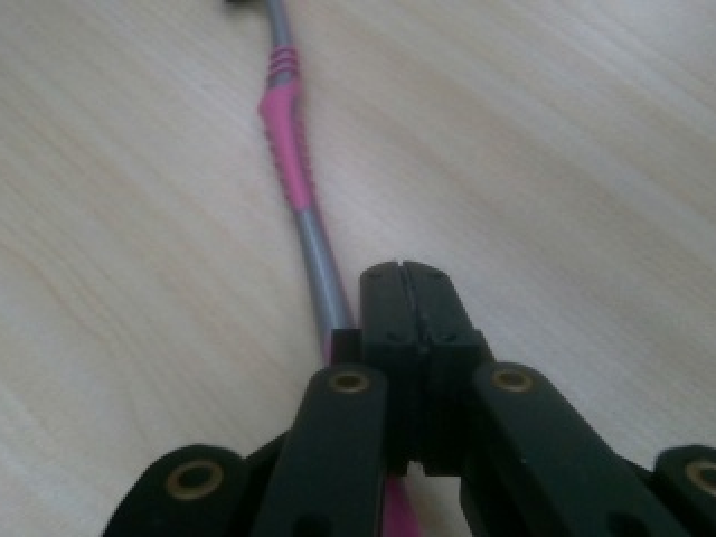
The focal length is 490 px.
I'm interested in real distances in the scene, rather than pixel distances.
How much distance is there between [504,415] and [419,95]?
103 mm

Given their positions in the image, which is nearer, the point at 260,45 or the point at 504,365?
the point at 504,365

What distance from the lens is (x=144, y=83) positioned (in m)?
0.146

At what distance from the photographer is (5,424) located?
0.119 metres

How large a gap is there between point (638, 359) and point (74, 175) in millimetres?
157

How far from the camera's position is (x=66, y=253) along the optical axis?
0.431ft

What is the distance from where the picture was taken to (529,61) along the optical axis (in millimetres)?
142

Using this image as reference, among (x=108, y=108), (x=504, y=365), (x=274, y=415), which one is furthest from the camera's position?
(x=108, y=108)

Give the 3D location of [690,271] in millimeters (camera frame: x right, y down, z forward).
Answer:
(83, 1, 122)

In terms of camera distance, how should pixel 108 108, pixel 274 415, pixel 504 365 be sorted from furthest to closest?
1. pixel 108 108
2. pixel 274 415
3. pixel 504 365

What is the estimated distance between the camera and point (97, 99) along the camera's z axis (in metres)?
0.145

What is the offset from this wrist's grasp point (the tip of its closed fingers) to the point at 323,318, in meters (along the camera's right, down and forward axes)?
(-0.016, 0.006, 0.005)

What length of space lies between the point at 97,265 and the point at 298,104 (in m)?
0.072

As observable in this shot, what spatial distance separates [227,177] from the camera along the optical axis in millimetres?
136

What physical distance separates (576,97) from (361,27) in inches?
2.62

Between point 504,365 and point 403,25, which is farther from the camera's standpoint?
point 403,25

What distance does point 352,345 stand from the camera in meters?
0.084

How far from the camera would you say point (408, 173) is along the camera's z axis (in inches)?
5.25

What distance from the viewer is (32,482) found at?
0.115 metres

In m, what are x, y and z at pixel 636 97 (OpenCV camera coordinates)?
(0.078, -0.048, 0.137)

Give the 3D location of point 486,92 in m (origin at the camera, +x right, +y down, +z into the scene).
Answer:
(0.037, -0.050, 0.139)

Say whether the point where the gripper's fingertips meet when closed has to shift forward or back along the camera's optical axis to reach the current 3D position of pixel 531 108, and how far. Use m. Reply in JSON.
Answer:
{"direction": "forward", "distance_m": 0.025}

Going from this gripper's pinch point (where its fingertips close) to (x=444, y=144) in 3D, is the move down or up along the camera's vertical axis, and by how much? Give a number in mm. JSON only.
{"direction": "up", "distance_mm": 41}

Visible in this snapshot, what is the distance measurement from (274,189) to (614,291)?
0.092 metres

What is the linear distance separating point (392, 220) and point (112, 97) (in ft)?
0.304

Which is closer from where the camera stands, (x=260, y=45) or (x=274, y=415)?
(x=274, y=415)

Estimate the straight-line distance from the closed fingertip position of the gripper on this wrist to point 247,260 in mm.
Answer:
42
